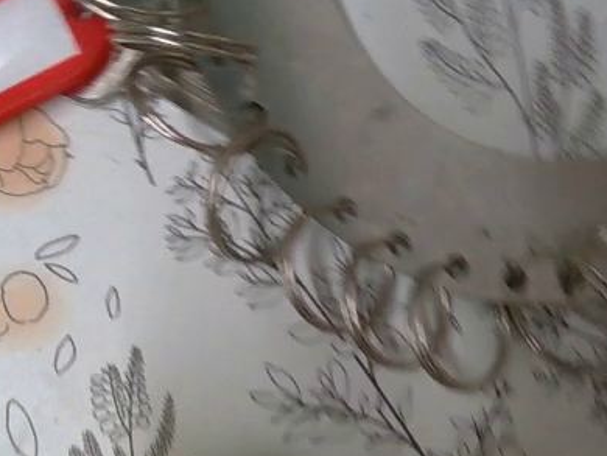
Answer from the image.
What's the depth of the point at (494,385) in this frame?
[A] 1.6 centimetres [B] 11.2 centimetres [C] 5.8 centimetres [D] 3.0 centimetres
[B]
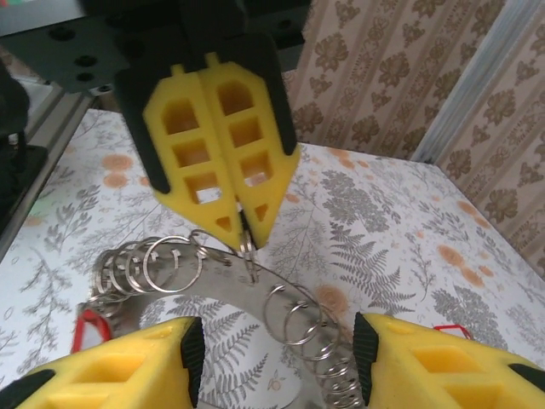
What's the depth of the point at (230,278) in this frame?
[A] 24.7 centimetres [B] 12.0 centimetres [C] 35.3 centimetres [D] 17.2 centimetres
[B]
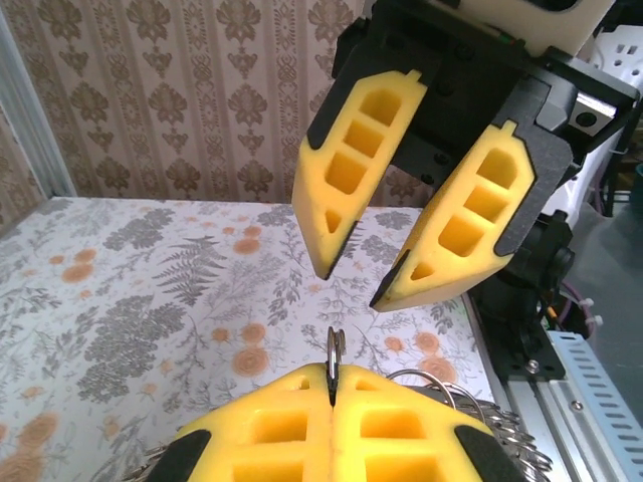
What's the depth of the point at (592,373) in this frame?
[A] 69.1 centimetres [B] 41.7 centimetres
[B]
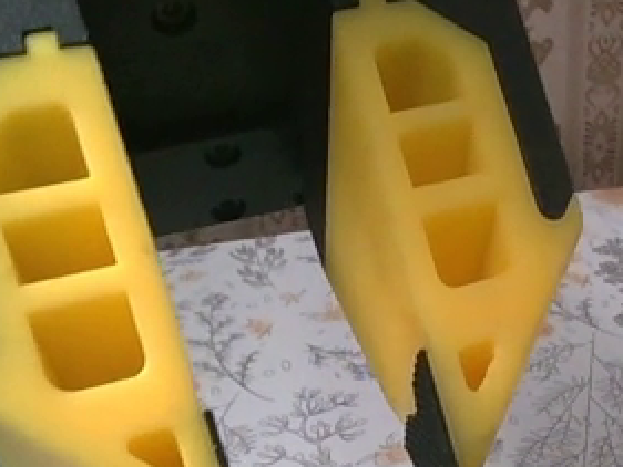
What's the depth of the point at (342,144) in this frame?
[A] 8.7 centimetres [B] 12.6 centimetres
[B]
